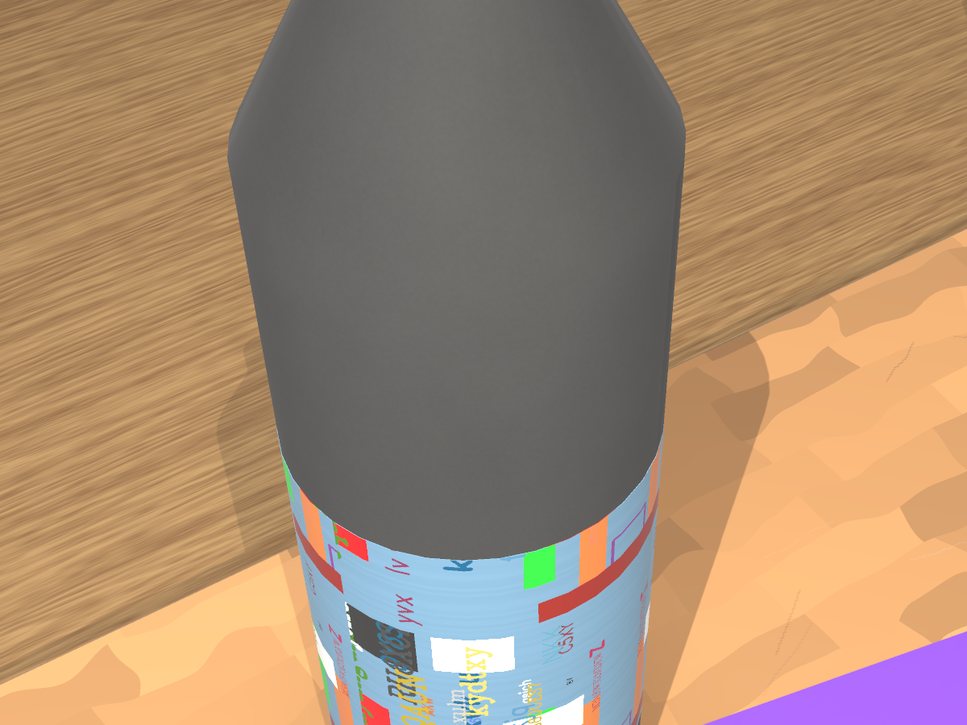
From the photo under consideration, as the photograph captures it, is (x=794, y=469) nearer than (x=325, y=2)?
No

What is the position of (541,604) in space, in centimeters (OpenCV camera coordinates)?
(1.3, 5.3, 34.3)

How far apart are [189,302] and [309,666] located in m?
1.21

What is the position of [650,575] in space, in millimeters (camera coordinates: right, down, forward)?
(41, 52, 386)

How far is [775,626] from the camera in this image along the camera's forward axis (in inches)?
19.68

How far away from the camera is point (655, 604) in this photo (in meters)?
0.51

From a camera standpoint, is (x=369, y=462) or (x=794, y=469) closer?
(x=369, y=462)

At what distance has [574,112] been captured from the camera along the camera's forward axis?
0.27 metres

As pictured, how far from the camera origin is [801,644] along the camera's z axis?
49.5 cm

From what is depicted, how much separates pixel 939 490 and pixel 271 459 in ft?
3.41

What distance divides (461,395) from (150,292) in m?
1.44

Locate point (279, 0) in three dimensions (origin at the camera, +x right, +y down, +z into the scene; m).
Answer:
(-0.269, -0.476, 2.070)

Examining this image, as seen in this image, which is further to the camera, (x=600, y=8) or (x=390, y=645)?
(x=390, y=645)

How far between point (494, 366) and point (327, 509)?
0.07m

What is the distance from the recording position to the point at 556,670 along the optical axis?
364 mm

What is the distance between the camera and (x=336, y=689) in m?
0.40

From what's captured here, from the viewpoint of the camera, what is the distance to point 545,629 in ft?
1.15

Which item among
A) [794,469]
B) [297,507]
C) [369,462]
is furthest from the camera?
[794,469]

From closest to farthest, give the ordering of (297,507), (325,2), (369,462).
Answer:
(325,2), (369,462), (297,507)

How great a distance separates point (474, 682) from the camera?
0.36 m

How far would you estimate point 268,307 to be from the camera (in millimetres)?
303

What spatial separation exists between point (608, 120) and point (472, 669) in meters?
0.14
